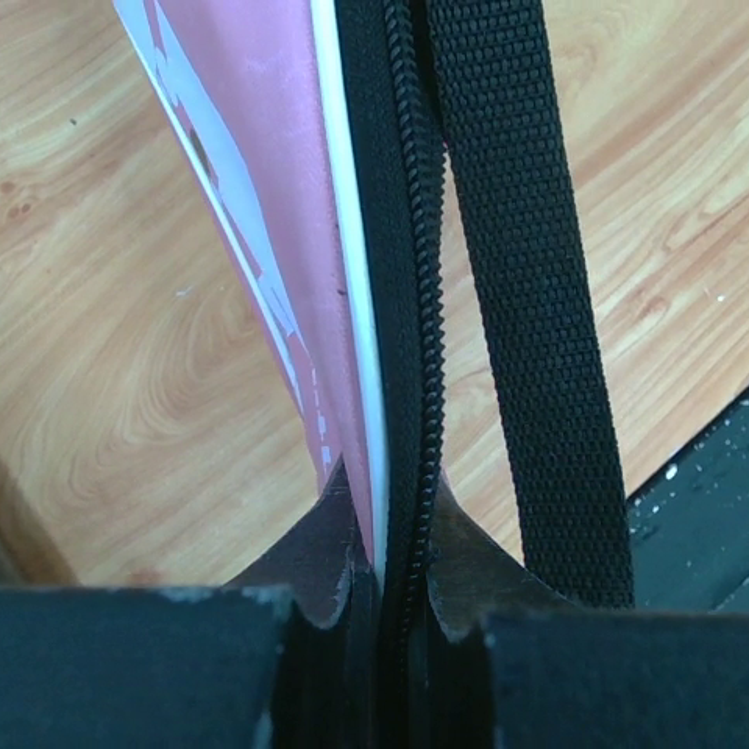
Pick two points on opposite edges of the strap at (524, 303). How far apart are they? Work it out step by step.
Physical span ≈ 1.7 cm
Edges: (481, 311), (588, 293)
Span in pixels = √((588 − 481)² + (311 − 293)²) = 109 px
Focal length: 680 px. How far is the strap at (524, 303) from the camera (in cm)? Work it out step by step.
Distance from the camera = focal length × physical span ÷ span in pixels = 680 × 1.7 ÷ 109 = 10.6 cm
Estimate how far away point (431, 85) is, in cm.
9.6
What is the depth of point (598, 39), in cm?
30.8
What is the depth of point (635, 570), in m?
0.31
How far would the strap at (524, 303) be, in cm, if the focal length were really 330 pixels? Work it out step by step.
Distance from the camera = focal length × physical span ÷ span in pixels = 330 × 1.7 ÷ 109 = 5.1 cm
